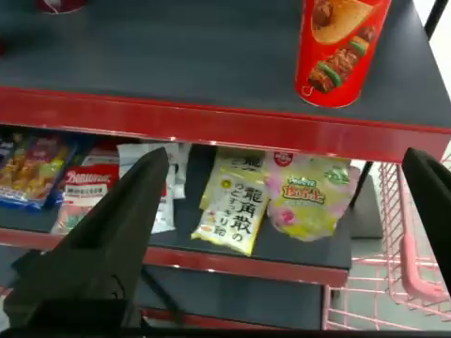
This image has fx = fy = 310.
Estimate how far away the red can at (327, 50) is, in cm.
25.4
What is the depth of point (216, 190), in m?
0.689
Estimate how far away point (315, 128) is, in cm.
29.4
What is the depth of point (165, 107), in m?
0.301
